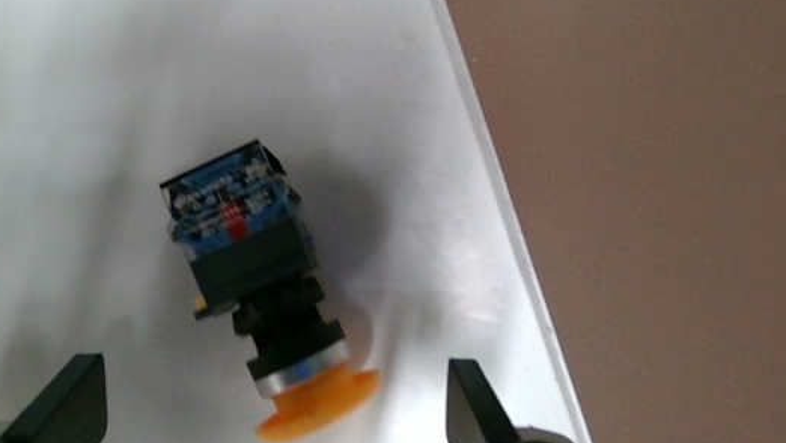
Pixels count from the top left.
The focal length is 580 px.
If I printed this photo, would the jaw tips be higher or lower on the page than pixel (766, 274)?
Lower.

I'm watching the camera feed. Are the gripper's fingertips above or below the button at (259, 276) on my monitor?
Below.

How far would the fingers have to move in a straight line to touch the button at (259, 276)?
Approximately 0.028 meters.

